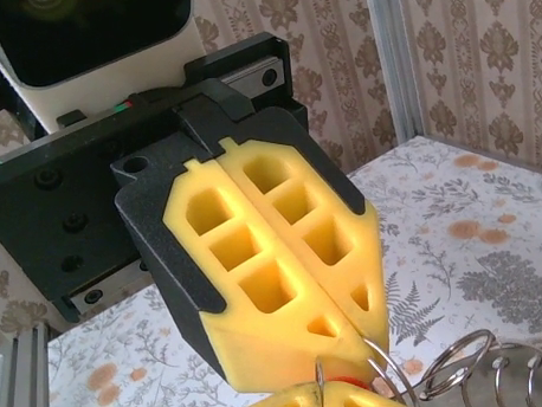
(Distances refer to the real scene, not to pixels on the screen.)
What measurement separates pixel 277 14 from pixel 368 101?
0.760ft

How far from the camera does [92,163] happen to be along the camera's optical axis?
0.12 metres

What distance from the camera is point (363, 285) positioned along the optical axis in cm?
10.5

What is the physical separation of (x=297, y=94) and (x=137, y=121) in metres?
0.70

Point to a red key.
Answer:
(347, 382)

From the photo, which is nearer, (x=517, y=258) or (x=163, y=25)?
(x=163, y=25)

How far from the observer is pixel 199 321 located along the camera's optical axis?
10.2 centimetres

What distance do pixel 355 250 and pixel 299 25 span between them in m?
0.72

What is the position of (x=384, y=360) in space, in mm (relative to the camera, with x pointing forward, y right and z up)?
(100, 25, -35)

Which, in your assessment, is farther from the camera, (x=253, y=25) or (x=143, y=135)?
(x=253, y=25)

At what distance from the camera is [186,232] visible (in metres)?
0.11

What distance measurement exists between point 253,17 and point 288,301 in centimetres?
69.4

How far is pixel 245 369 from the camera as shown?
0.348 ft

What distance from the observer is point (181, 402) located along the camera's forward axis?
0.50 metres

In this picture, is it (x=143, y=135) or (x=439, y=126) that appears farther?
(x=439, y=126)

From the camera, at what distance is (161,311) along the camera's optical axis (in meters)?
0.66

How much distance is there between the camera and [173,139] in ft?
0.41

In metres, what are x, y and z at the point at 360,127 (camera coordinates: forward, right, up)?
(0.871, 0.170, 0.144)
